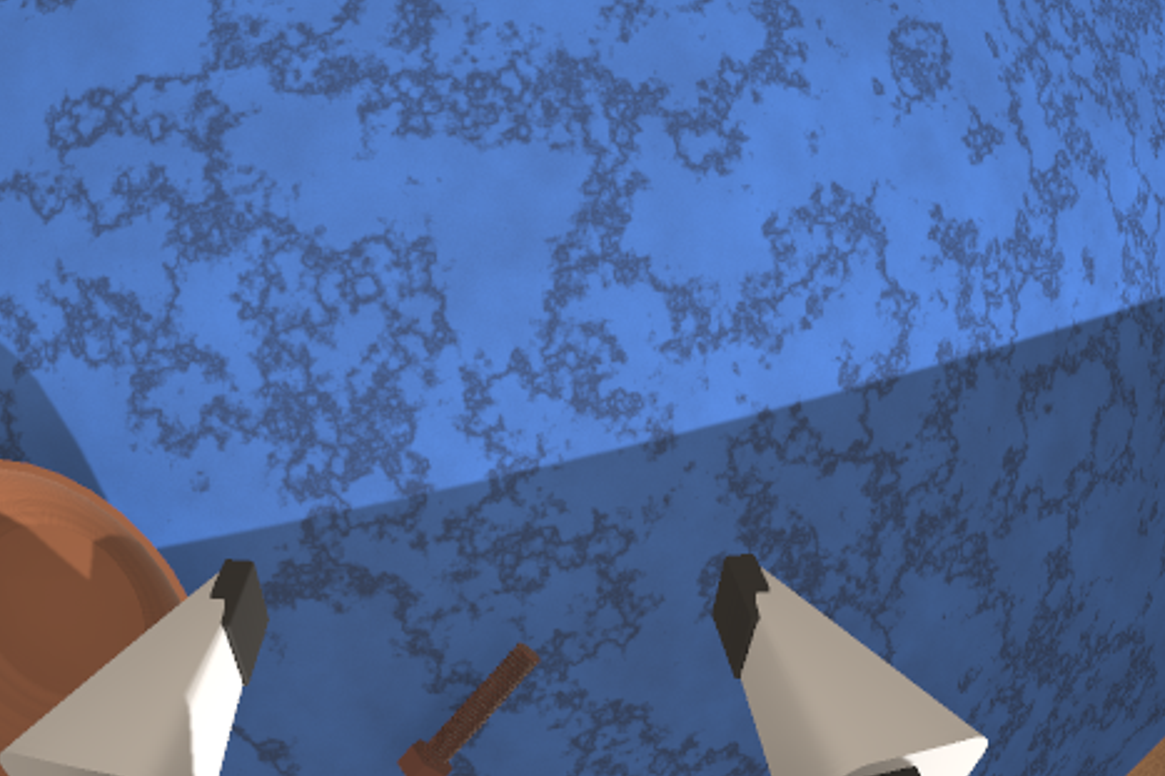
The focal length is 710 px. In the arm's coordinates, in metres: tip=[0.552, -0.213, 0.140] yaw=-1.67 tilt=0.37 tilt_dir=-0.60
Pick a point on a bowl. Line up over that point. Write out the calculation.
Bowl: pixel (11, 597)
Going straight down, the gripper lands at: (428, 464)
Error right in the picture ~ -0.169 m
Error up in the picture ~ -0.049 m
Picture right, in the arm's axes = (cos(yaw), sin(yaw)) = (cos(-1.67), sin(-1.67)) = (-0.099, -0.995)
Picture up, in the arm's axes = (-sin(yaw), cos(yaw)) = (0.995, -0.099)
Move = error right * picture right + error up * picture up = -0.169 * (-0.099, -0.995) + (-0.049) * (0.995, -0.099) = (-0.032, 0.173) m
Target = tip + move = (0.552, -0.213) + (-0.032, 0.173) = (0.520, -0.040) m
Distance to move = sqrt((-0.032)**2 + 0.173**2) = 0.176 m
Lined up to begin with (within 0.02 m)? 0.176 >= 0.02, so no
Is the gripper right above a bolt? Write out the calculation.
Bolt: pixel (465, 719)
Going straight down, the gripper lands at: (428, 464)
Error right in the picture ~ 0.009 m
Error up in the picture ~ -0.101 m
Picture right, in the arm's axes = (cos(yaw), sin(yaw)) = (cos(-1.67), sin(-1.67)) = (-0.099, -0.995)
Picture up, in the arm's axes = (-sin(yaw), cos(yaw)) = (0.995, -0.099)
Move = error right * picture right + error up * picture up = 0.009 * (-0.099, -0.995) + (-0.101) * (0.995, -0.099) = (-0.101, 0.001) m
Target = tip + move = (0.552, -0.213) + (-0.101, 0.001) = (0.451, -0.212) m
Distance to move = sqrt((-0.101)**2 + 0.001**2) = 0.101 m
Lined up (within 0.02 m)? 0.101 >= 0.02, so no
